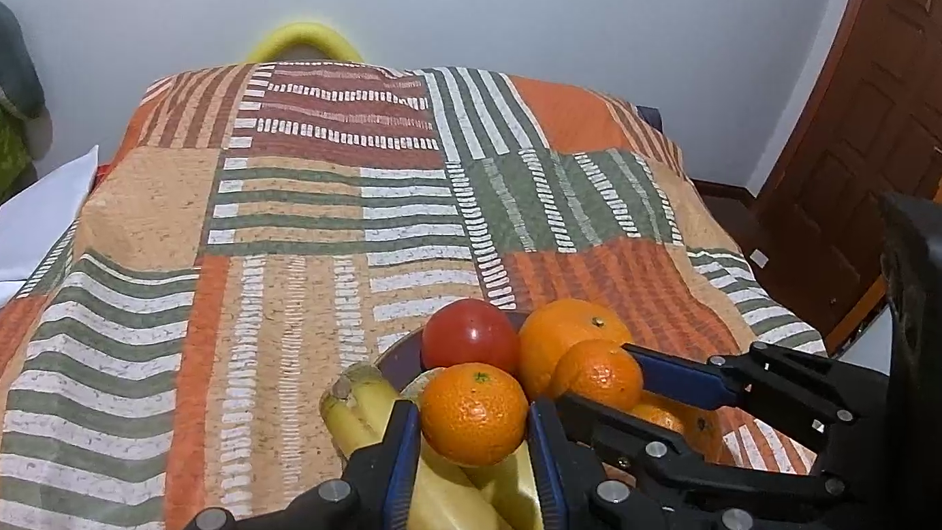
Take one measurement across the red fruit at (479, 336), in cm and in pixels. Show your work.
True size ≈ 4.8 cm
Opposite edges: (422, 331), (519, 340)
Apparent size = √((519 - 422)² + (340 - 331)²) = 97 px
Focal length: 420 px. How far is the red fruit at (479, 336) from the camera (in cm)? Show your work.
Distance from the camera = focal length × true size / apparent size = 420 × 4.8 / 97 = 20.8 cm
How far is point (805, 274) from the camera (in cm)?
151.4
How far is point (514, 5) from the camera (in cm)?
97.8
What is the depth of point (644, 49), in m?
1.164
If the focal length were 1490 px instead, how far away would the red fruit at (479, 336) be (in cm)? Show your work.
Distance from the camera = focal length × true size / apparent size = 1490 × 4.8 / 97 = 73.7 cm
